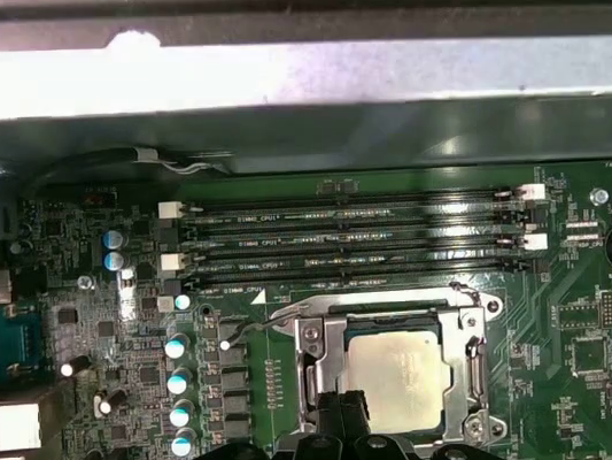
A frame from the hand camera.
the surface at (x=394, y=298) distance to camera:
7.9 in
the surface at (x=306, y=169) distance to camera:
7.6 in
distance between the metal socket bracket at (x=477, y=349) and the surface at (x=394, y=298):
1.7 in
